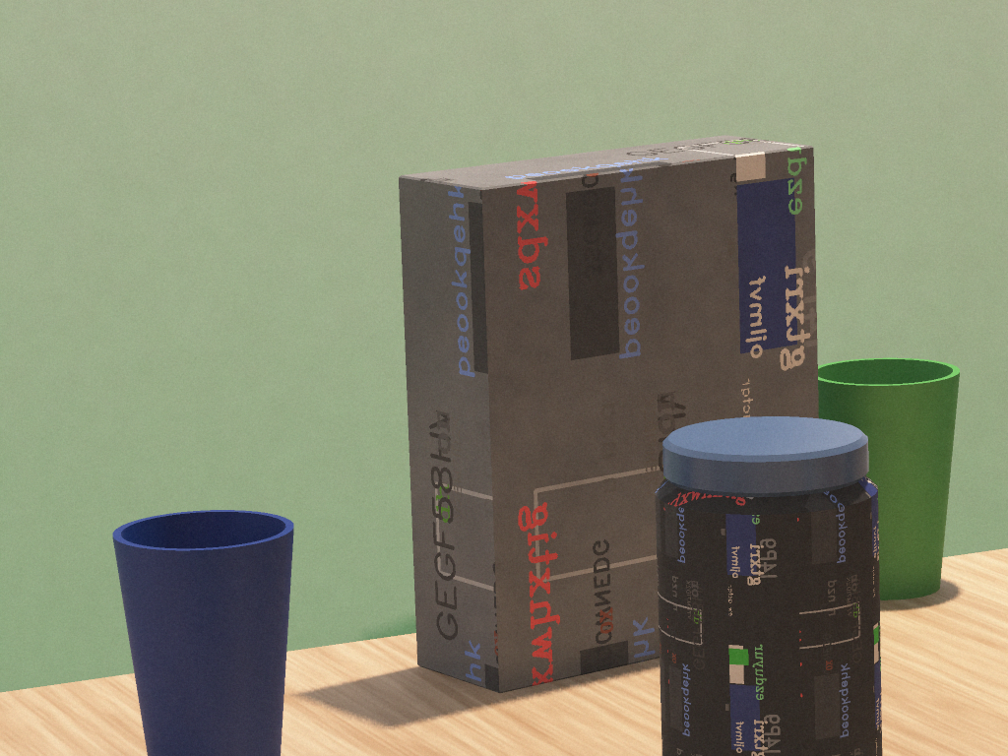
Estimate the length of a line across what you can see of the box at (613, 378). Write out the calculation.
Actual span: about 21.1 cm
Endpoints: (605, 149), (625, 665)
Apparent span = sqrt((625 - 605)^2 + (665 - 149)^2) = 516 px
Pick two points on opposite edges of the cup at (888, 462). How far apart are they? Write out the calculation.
Actual span: about 11.0 cm
Endpoints: (888, 358), (888, 599)
Apparent span = 599 - 358 = 241 px
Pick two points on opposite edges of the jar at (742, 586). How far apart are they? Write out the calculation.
Actual span: about 7.8 cm
Endpoints: (658, 588), (879, 585)
Apparent span = sqrt((879 - 658)^2 + (588 - 585)^2) = 221 px
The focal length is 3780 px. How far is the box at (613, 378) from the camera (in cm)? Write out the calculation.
Depth = focal length * actual span / apparent span = 3780 * 21.1 / 516 = 154.6 cm
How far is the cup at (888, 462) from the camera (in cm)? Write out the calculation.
Depth = focal length * actual span / apparent span = 3780 * 11.0 / 241 = 172.5 cm
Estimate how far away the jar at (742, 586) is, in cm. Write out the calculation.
Depth = focal length * actual span / apparent span = 3780 * 7.8 / 221 = 133.4 cm
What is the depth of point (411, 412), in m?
1.524
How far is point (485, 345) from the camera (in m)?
1.474
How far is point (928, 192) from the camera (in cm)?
412.7
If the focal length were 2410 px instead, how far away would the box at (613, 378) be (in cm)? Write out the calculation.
Depth = focal length * actual span / apparent span = 2410 * 21.1 / 516 = 98.5 cm
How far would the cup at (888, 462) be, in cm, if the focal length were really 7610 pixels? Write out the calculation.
Depth = focal length * actual span / apparent span = 7610 * 11.0 / 241 = 347.3 cm
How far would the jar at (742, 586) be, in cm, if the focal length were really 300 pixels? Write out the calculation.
Depth = focal length * actual span / apparent span = 300 * 7.8 / 221 = 10.6 cm
